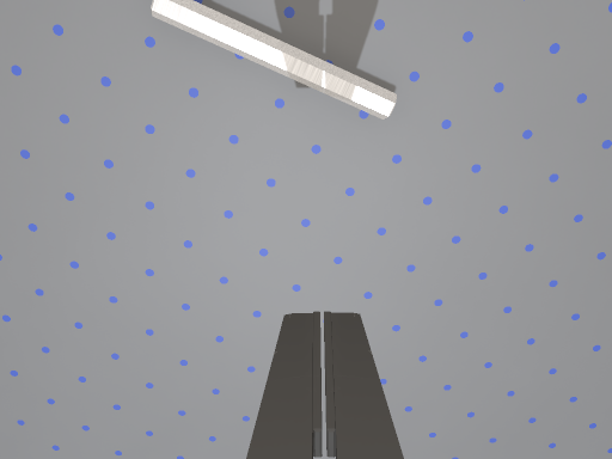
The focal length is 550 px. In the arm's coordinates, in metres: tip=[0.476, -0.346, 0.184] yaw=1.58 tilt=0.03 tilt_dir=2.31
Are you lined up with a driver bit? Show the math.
Driver bit: at (275, 55)
Spot straight below the gripper: (314, 183)
Offset right in the image: about -0.012 m
Offset up in the image: about 0.048 m
Image right, in the arm's axes = (cos(yaw), sin(yaw)) = (cos(1.58), sin(1.58)) = (-0.009, 1.000)
Image up, in the arm's axes = (-sin(yaw), cos(yaw)) = (-1.000, -0.009)
Move = offset right * image right + offset up * image up = -0.012 * (-0.009, 1.000) + 0.048 * (-1.000, -0.009) = (-0.048, -0.012) m
Target = tip + move = (0.476, -0.346) + (-0.048, -0.012) = (0.428, -0.358) m
Distance to move = sqrt((-0.048)^2 + (-0.012)^2) = 0.049 m
Lined up (within 0.02 m)? 0.049 >= 0.02, so no
